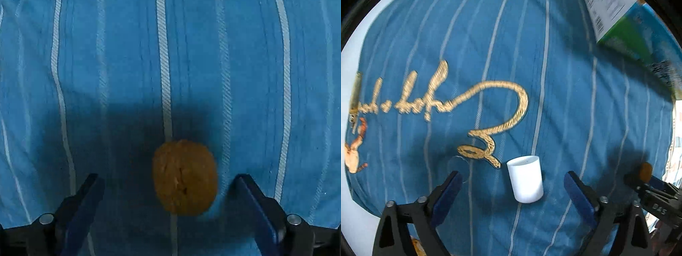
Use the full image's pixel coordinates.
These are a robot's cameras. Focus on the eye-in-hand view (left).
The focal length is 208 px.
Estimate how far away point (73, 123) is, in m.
0.11
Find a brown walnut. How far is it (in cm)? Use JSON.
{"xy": [185, 178], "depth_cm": 8.3}
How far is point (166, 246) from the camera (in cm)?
12.3
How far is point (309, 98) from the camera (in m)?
0.10
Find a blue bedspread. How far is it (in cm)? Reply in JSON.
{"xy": [205, 28], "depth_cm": 9.5}
